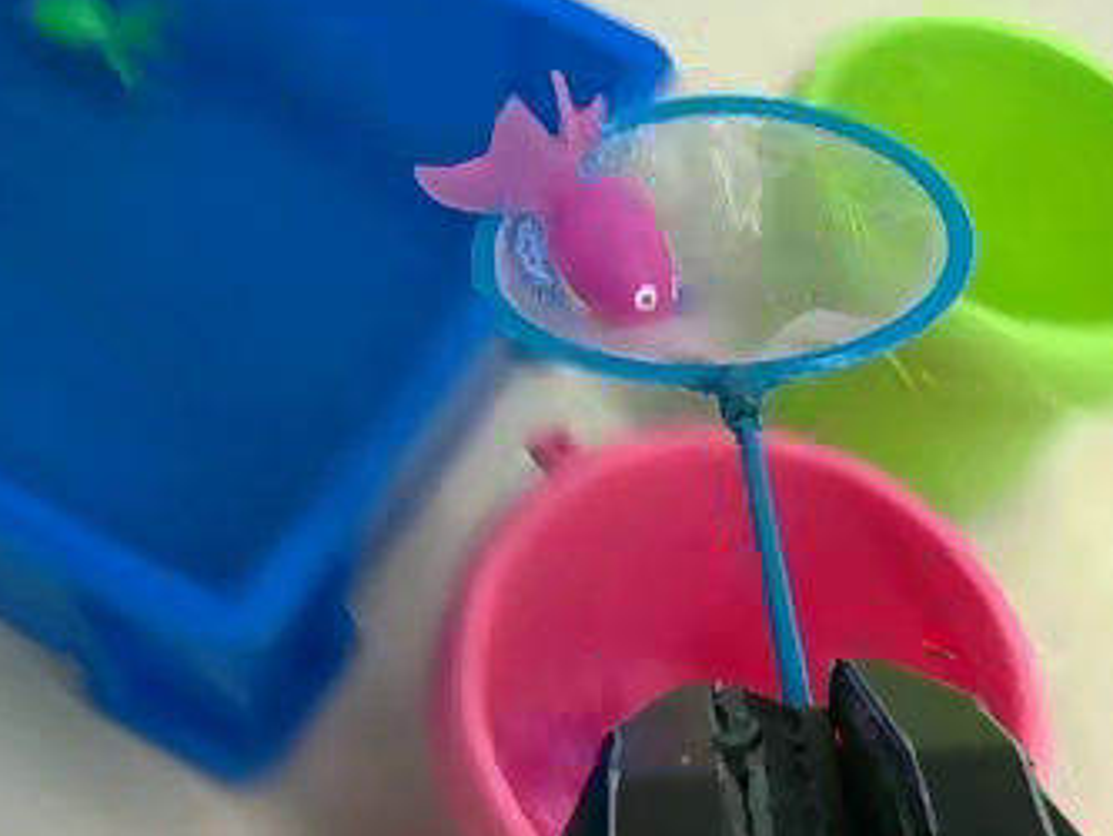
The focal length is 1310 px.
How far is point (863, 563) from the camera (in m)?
0.267
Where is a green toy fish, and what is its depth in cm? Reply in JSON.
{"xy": [75, 18], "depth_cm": 34.3}
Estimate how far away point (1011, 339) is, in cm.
27.6
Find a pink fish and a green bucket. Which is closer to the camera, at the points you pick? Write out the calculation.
Pink fish: at (609, 245), depth ≈ 20.3 cm
Green bucket: at (1084, 152), depth ≈ 34.8 cm
Depths: 20.3 < 34.8
Closer to the camera: pink fish
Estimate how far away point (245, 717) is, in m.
0.264
